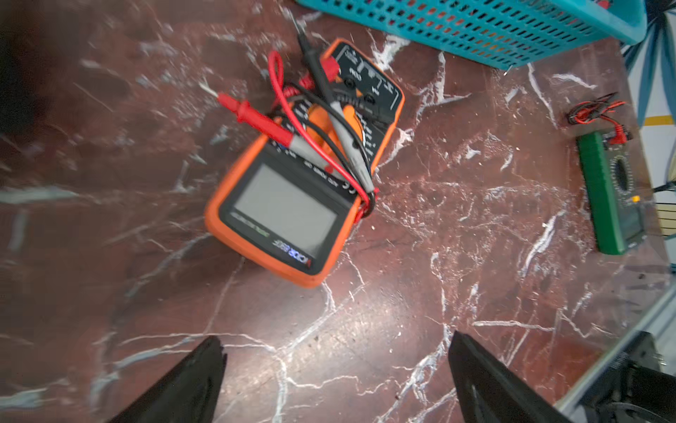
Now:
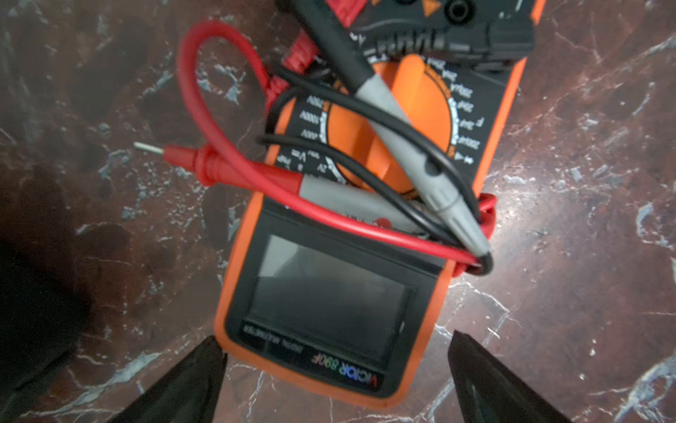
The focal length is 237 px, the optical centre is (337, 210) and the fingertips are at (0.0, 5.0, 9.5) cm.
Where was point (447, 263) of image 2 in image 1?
[353, 208]
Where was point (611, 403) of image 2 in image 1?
[401, 378]
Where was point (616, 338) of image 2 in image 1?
[411, 329]
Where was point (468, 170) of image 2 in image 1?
[368, 160]
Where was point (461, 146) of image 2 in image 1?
[365, 150]
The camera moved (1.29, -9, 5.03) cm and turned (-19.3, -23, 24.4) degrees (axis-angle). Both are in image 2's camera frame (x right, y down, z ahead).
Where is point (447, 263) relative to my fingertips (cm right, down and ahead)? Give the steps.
In image 1: (353, 208)
Lens distortion: small
Corrected for the turn = (353, 208) rotated by (19.3, 23, -24.4) degrees = (438, 90)
Disparity in y = 90 - 263 = -173 px
Pixels from centre = 90 - 210 = -120 px
Depth = (focal length · move down - pixels from centre · move ahead) / disparity = (237 · (-9) - (-120) · 5.03) / (-173) = (-2133 - (-603.6)) / (-173) = -1529.4 / (-173) = 8.8 cm
Right of the camera ≈ 4.1 cm
Down from the camera ≈ 1.8 cm
From the fingertips = (right, down, depth) - fingertips = (4.1, 1.8, 8.8) - (0.0, 5.0, 9.5) = (4.1, -3.2, -0.7) cm
Is that point where the fingertips would close? no
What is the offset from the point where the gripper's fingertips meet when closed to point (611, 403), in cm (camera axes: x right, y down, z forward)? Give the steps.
In image 1: (401, 378)
Lens distortion: small
Corrected for the turn = (401, 378) rotated by (19.3, 23, -24.4) degrees = (559, 243)
Disparity in y = 243 - 403 = -160 px
Pixels from centre = 243 - 210 = 33 px
Depth = (focal length · move down - pixels from centre · move ahead) / disparity = (237 · (-9) - 33 · 5.03) / (-160) = (-2133 - 165.99) / (-160) = -2298.99 / (-160) = 14.4 cm
Right of the camera ≈ 16.7 cm
Down from the camera ≈ 11.0 cm
From the fingertips = (right, down, depth) - fingertips = (16.7, 11.0, 14.4) - (0.0, 5.0, 9.5) = (16.7, 6.0, 4.9) cm
Is that point where the fingertips would close? no
